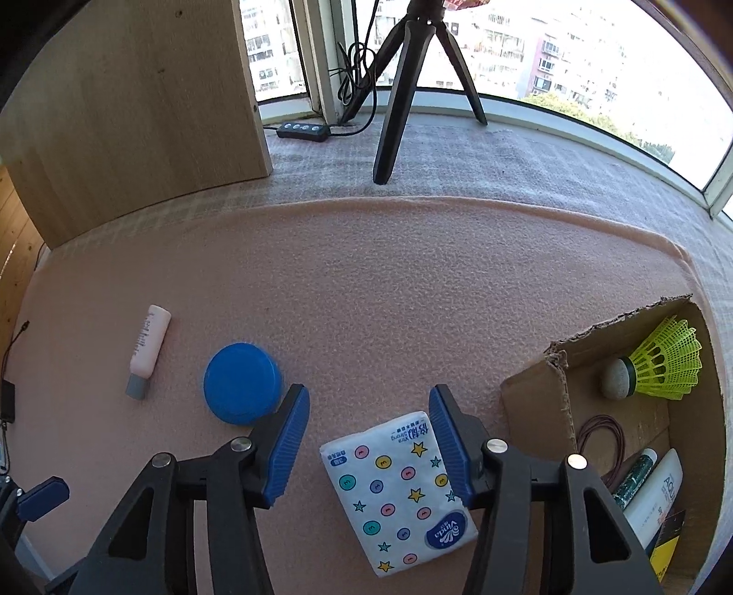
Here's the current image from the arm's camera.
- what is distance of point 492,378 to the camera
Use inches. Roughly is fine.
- 6 in
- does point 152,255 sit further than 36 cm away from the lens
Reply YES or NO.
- NO
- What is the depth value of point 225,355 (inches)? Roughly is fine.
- 6 in
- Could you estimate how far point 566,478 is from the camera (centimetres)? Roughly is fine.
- 6 cm
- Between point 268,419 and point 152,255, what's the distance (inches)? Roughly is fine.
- 9 in
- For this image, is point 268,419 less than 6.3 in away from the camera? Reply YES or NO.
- YES
